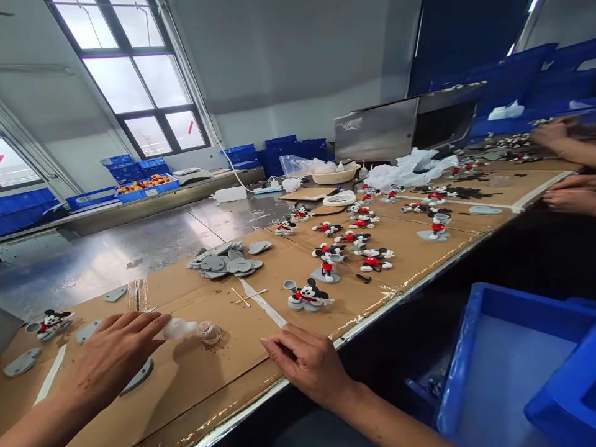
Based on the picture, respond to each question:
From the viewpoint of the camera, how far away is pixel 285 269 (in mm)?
459

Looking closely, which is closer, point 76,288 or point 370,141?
point 76,288

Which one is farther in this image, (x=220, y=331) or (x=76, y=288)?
(x=76, y=288)

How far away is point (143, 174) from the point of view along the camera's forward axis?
2.26 meters

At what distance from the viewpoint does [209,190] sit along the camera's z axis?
1241 millimetres

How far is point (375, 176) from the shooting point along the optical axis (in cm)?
87.7

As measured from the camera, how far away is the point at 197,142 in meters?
2.85

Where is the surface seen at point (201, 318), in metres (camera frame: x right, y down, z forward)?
(-0.179, 0.239, 0.330)

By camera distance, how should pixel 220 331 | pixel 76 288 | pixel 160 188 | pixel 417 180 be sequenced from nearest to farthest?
pixel 220 331 → pixel 76 288 → pixel 417 180 → pixel 160 188

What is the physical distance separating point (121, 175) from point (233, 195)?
234.5 cm

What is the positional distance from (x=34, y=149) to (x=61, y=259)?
245.3cm

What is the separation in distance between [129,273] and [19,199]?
1.28 metres

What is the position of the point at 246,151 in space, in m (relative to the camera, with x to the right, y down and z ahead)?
(-0.871, -1.642, 3.228)

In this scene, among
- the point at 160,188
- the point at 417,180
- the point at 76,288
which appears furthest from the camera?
the point at 160,188

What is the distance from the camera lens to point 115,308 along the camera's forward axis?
0.36 meters

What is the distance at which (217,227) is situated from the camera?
0.72 metres

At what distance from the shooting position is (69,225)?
897mm

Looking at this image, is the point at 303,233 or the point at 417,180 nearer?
the point at 303,233

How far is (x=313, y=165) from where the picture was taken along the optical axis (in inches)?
43.14

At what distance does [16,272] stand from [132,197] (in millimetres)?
978

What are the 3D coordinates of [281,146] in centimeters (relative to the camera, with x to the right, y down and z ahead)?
(-29.9, -176.0, 338.6)

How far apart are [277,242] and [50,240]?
1.38 m

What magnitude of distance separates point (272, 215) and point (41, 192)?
63.14 inches
